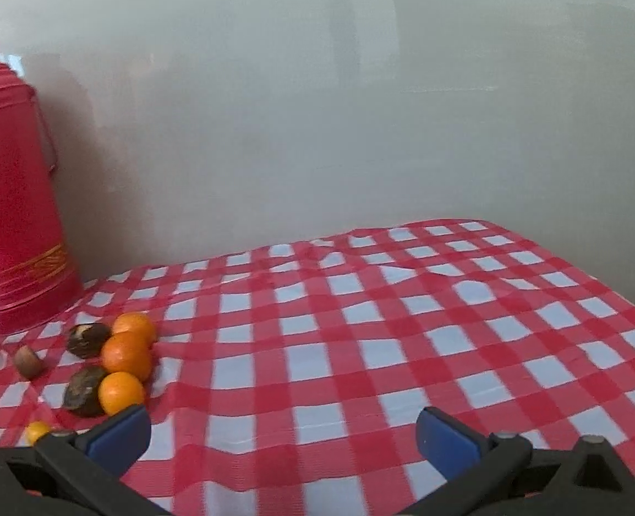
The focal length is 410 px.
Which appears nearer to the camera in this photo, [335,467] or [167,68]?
[335,467]

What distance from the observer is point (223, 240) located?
1.795ft

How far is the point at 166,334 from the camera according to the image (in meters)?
0.350

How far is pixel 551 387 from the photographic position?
0.766 ft

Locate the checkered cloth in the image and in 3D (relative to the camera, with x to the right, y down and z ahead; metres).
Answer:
(406, 358), at (0.065, 0.071, 0.287)

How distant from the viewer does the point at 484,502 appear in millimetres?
61

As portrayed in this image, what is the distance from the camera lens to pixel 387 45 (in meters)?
0.497

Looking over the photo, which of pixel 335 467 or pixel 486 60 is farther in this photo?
pixel 486 60

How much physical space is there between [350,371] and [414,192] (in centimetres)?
35.3

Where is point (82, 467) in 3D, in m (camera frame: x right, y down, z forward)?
(-0.046, 0.040, 0.063)

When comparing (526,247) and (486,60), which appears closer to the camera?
(526,247)

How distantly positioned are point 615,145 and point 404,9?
45.3 centimetres

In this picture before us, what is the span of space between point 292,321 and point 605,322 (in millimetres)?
282

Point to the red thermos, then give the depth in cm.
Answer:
(4, 187), 34.6 cm

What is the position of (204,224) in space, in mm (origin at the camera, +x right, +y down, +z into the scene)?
(-151, -46, 536)

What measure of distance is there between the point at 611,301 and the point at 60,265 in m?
0.603

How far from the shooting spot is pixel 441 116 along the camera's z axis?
1.764ft

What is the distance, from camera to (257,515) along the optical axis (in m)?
0.172

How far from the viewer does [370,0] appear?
473mm
